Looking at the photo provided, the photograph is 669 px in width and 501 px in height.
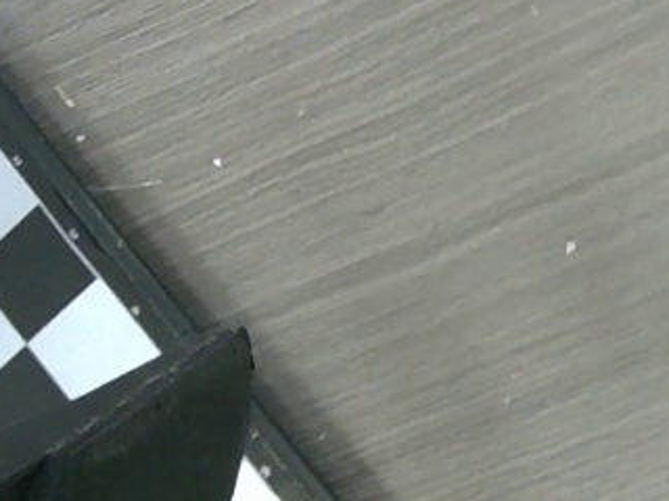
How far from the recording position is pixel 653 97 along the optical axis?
0.982 ft

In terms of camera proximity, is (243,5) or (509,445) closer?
(509,445)

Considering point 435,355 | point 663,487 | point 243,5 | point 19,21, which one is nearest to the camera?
point 663,487

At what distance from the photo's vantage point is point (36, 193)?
348mm

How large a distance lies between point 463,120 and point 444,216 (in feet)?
0.115

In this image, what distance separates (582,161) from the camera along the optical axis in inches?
12.05

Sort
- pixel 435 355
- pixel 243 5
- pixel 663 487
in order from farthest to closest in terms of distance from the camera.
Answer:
1. pixel 243 5
2. pixel 435 355
3. pixel 663 487

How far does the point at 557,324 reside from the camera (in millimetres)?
306

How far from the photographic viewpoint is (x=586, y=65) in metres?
0.307

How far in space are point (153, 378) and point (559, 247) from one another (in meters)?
0.207

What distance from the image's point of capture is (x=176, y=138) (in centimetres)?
35.6

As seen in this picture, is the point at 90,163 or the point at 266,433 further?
the point at 90,163

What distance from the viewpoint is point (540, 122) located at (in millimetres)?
312

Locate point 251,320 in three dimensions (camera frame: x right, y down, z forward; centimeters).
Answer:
(-2.8, 2.5, 34.3)

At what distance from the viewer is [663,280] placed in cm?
29.5

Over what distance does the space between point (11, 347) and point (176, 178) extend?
0.082 m

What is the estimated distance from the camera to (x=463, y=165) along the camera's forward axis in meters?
0.320

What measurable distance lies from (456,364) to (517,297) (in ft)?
0.105

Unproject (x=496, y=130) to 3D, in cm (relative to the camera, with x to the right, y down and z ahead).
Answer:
(5.8, -4.3, 31.7)

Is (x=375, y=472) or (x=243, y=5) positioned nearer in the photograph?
(x=375, y=472)

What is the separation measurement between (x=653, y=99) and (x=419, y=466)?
153 millimetres

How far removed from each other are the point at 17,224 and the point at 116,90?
0.061m

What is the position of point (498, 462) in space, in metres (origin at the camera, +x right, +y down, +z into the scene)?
(0.057, 0.074, 0.311)
